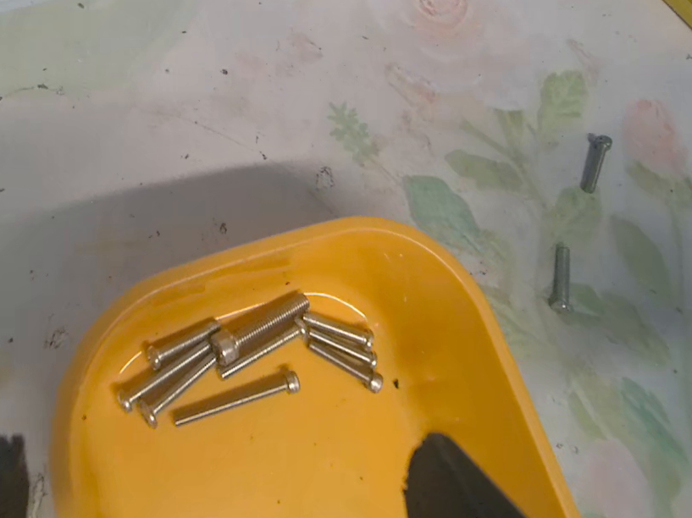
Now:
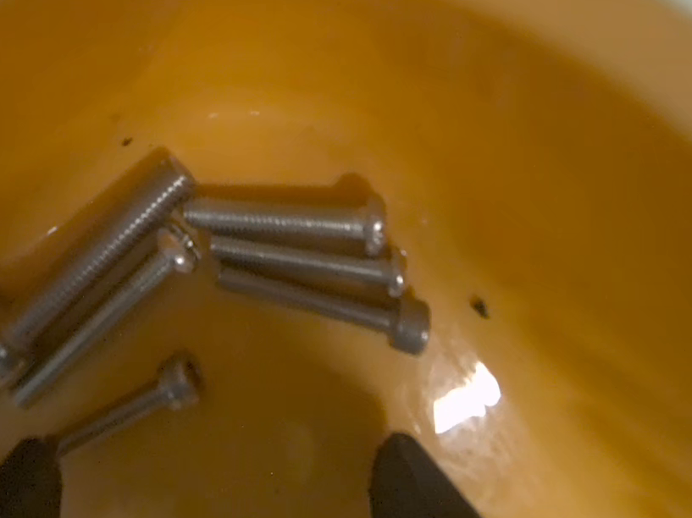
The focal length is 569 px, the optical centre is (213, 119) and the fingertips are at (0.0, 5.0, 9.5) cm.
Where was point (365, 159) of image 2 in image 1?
[364, 317]
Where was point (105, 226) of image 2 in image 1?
[272, 311]
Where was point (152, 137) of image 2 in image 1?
[296, 284]
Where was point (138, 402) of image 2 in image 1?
[275, 388]
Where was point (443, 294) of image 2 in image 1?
[386, 374]
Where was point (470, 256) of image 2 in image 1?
[397, 363]
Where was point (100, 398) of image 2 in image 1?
[250, 383]
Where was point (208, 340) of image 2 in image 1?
[298, 370]
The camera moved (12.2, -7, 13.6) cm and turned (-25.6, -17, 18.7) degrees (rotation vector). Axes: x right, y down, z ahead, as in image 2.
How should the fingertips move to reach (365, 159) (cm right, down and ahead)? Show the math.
In image 1: (364, 317)
Lens distortion: small
Without the rotation = (364, 317) rotated by (25.6, 17, -18.7) degrees = (578, -28)
Shift in x = 578 − 365 = 213 px
Pixels from centre = 578 − 213 = 365 px
Depth = (focal length × move right − pixels from centre × move ahead) / shift = (569 × 12.2 − 365 × 13.6) / 213 = (6941.8 − 4964) / 213 = 1977.8 / 213 = 9.3 cm
Right of the camera = (x − centre x) × depth / focal length = (365 − 213) × 9.3 / 569 = 2.5 cm
Down from the camera = (y − centre y) × depth / focal length = (159 − 119) × 9.3 / 569 = 0.7 cm
From the fingertips = (right, down, depth) − fingertips = (2.5, 0.7, 9.3) − (0.0, 5.0, 9.5) = (2.5, -4.3, -0.2) cm
Between the fingers? no
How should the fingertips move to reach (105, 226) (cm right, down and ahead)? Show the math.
In image 1: (272, 311)
Lens distortion: small
Without the rotation = (272, 311) rotated by (25.6, 17, -18.7) degrees = (468, -2)
Shift in x = 468 − 105 = 363 px
Pixels from centre = 468 − 213 = 255 px
Depth = (focal length × move right − pixels from centre × move ahead) / shift = (569 × 12.2 − 255 × 13.6) / 363 = (6941.8 − 3468) / 363 = 3473.8 / 363 = 9.6 cm
Right of the camera = (x − centre x) × depth / focal length = (105 − 213) × 9.6 / 569 = -1.8 cm
Down from the camera = (y − centre y) × depth / focal length = (226 − 119) × 9.6 / 569 = 1.8 cm
From the fingertips = (right, down, depth) − fingertips = (-1.8, 1.8, 9.6) − (0.0, 5.0, 9.5) = (-1.8, -3.2, 0.1) cm
Between the fingers? no
